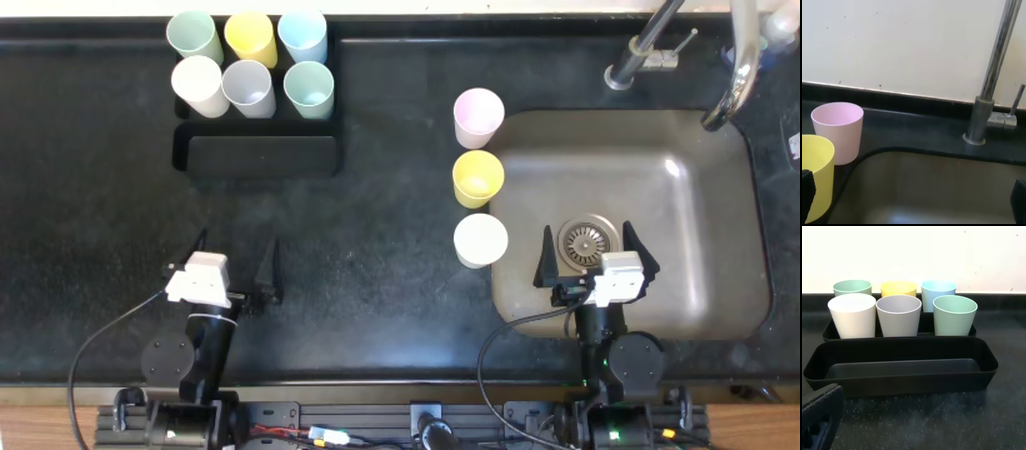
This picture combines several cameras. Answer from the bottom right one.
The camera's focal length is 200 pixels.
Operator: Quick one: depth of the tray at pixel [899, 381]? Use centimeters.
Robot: 25.9 centimeters or so.
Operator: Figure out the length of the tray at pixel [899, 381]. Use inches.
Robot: close to 10.1 inches
